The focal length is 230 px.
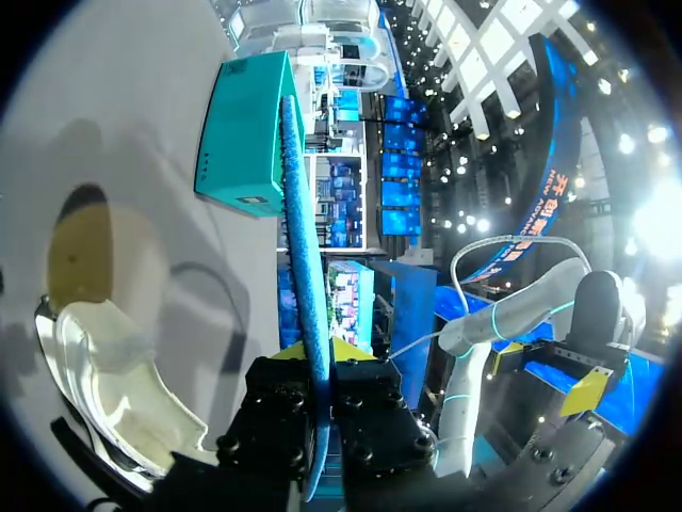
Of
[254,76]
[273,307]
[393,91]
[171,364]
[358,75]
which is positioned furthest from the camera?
[393,91]

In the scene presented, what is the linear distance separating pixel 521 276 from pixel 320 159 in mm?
5802

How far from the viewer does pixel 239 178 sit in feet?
1.02

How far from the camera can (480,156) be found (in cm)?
399.0

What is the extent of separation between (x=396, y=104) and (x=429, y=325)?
635.6 centimetres

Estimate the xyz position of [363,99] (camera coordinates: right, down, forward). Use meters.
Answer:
(0.909, -4.765, 5.683)

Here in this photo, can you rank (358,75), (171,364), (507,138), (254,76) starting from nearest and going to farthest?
1. (171,364)
2. (254,76)
3. (507,138)
4. (358,75)

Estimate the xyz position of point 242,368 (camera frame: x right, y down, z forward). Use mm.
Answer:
(-236, 291, 495)

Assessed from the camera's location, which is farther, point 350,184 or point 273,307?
point 350,184

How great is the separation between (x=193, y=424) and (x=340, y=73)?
6617mm

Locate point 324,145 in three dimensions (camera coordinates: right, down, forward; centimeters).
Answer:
(-27.5, -310.5, 585.7)

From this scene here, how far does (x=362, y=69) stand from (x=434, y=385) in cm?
861.6

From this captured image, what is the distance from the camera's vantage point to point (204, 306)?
35.2cm

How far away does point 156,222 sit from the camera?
0.739ft

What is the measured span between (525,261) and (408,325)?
2907mm

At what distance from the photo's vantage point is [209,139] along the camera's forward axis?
1.005 ft

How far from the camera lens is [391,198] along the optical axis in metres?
6.08

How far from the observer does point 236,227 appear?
50.5 cm

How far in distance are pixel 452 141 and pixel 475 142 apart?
87.3 centimetres

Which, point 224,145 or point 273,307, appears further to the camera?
point 273,307

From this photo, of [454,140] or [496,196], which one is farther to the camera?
[454,140]

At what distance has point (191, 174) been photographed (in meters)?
0.30

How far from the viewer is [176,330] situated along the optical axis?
0.26m
